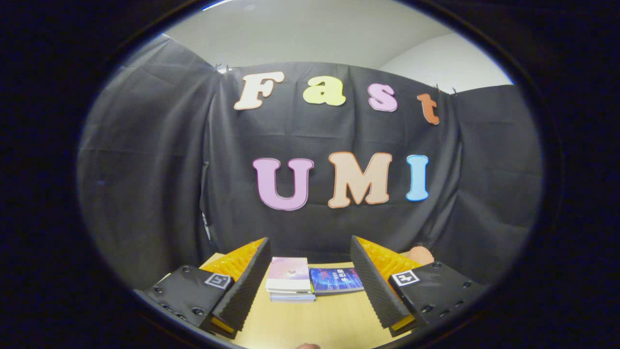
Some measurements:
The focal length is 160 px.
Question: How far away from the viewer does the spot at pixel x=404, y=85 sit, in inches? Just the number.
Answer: 30.9

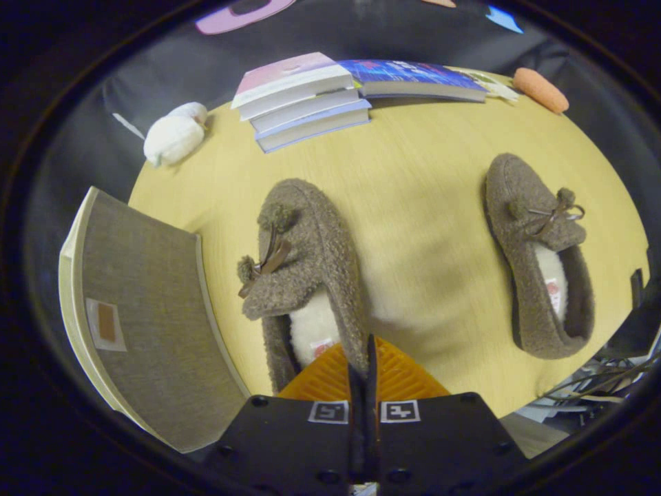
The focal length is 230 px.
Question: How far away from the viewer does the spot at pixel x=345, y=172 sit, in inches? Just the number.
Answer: 9.9

